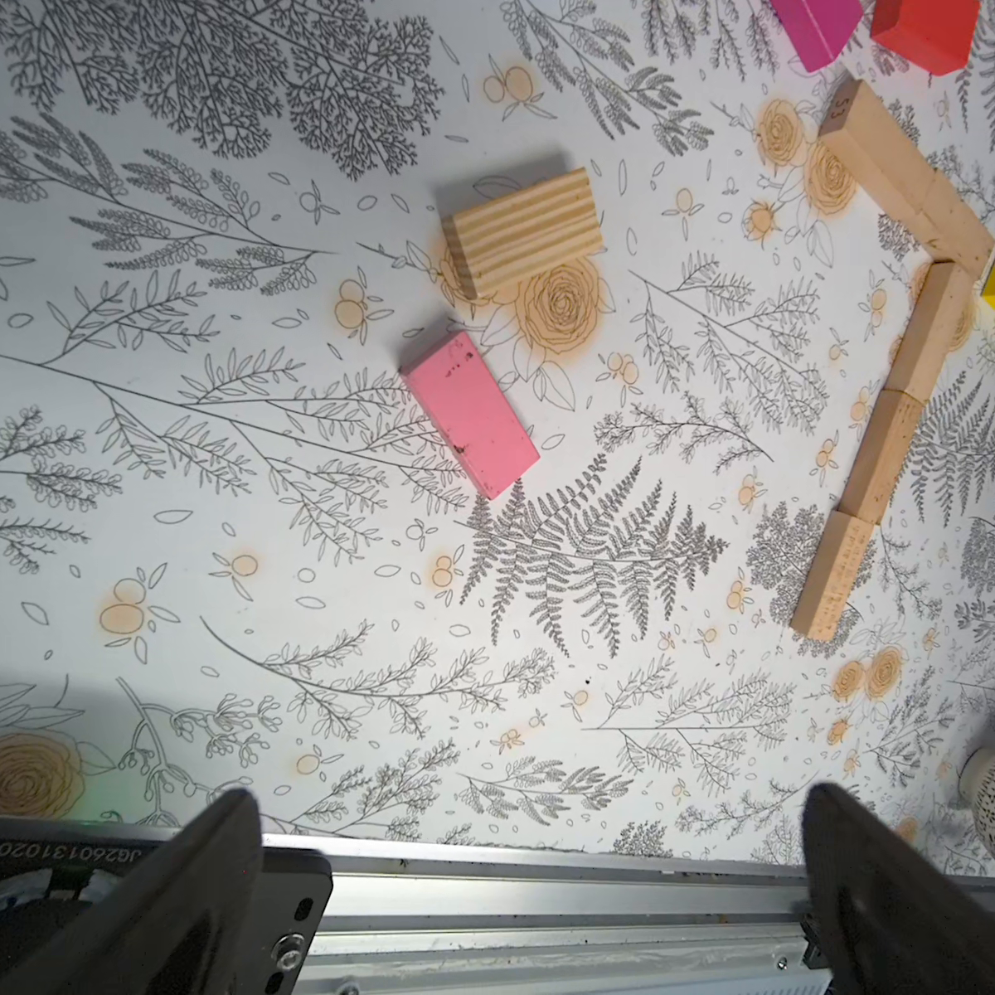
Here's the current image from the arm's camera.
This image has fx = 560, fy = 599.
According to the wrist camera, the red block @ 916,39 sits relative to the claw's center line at 152 mm up.
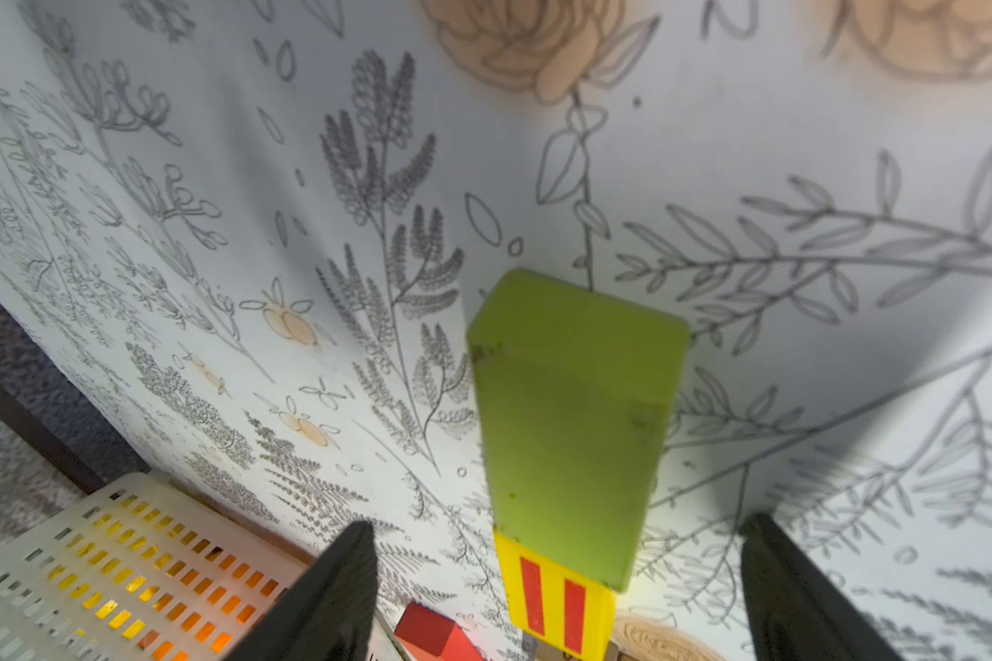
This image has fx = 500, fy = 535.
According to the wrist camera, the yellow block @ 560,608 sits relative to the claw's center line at 34 mm down.
